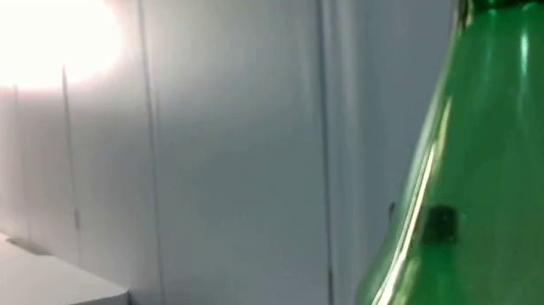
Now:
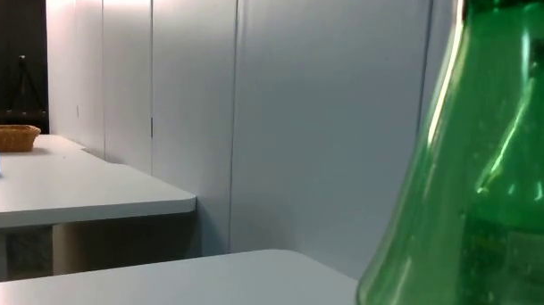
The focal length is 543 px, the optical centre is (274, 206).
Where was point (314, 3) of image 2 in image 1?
[224, 110]
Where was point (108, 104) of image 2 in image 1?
[30, 194]
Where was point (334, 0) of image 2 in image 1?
[242, 109]
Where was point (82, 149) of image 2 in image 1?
[6, 239]
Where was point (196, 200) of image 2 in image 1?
[129, 294]
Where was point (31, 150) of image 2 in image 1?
out of view
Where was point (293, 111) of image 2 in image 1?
[215, 209]
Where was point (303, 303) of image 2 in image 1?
out of view
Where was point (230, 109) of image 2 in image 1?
[154, 204]
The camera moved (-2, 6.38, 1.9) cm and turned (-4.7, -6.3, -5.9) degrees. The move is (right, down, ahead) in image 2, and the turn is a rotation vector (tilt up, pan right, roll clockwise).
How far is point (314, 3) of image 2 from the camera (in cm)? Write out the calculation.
Match in image 1: (224, 110)
Lens distortion: small
With the camera's turn undone = (224, 110) rotated by (4.7, 6.3, 5.9) degrees = (296, 62)
Parallax in y = 62 - 3 = 59 px
Pixels from centre = 62 - 206 = -144 px
Depth = (focal length * move down - pixels from centre * move ahead) / parallax = (543 * 6.38 - (-144) * 1.9) / 59 = (3464.34 - (-273.6)) / 59 = 3737.94 / 59 = 63.4 cm
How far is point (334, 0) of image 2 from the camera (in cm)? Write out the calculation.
Match in image 1: (242, 109)
Lens distortion: small
With the camera's turn undone = (242, 109) rotated by (4.7, 6.3, 5.9) degrees = (314, 62)
Parallax in y = 62 - 0 = 62 px
Pixels from centre = 62 - 206 = -144 px
Depth = (focal length * move down - pixels from centre * move ahead) / parallax = (543 * 6.38 - (-144) * 1.9) / 62 = (3464.34 - (-273.6)) / 62 = 3737.94 / 62 = 60.3 cm
